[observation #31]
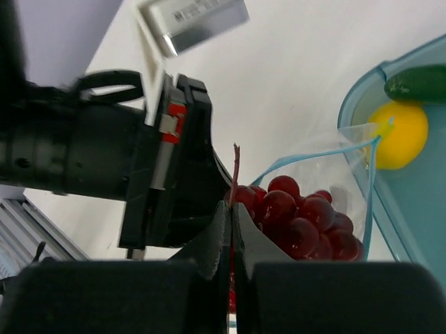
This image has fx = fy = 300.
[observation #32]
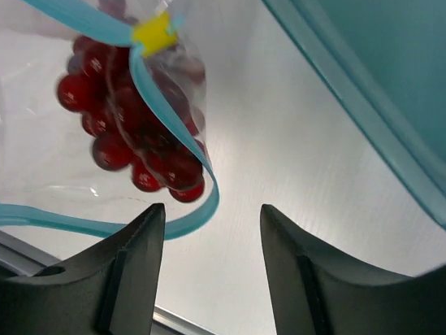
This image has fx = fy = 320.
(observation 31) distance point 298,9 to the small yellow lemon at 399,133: 10.8 inches
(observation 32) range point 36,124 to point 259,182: 11.0 inches
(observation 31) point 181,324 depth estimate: 1.3 inches
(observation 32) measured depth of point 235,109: 11.7 inches
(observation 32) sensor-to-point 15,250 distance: 16.6 inches
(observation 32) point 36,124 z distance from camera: 14.8 inches
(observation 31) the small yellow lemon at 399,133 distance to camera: 12.9 inches
